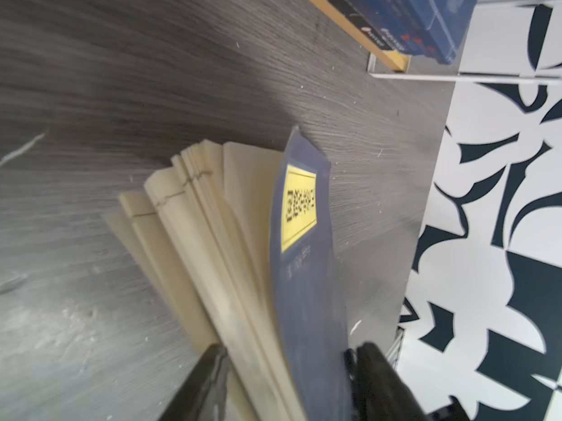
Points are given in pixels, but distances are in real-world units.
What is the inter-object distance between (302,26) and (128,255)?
16.9 cm

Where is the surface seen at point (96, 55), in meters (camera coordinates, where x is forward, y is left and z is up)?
(0.114, 0.070, 0.055)

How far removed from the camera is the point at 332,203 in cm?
30.5

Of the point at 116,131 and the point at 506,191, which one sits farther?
the point at 506,191

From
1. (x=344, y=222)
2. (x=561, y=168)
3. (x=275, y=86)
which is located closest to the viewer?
(x=275, y=86)

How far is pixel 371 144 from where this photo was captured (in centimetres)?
34.2

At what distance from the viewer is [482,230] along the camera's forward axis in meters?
0.643

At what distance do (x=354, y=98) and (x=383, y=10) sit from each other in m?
0.149

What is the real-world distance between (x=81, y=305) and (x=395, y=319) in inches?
25.89

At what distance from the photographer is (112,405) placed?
6.63 inches

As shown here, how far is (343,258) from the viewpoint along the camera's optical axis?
14.34 inches

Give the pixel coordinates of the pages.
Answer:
(201, 229)

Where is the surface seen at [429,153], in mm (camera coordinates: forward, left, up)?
(562, -283, 103)

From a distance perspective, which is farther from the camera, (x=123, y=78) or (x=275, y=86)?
(x=275, y=86)

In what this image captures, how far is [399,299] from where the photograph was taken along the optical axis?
65.0 centimetres

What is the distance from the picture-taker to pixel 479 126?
2.057 ft

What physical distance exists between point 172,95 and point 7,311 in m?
0.102

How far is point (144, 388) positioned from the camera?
182 millimetres
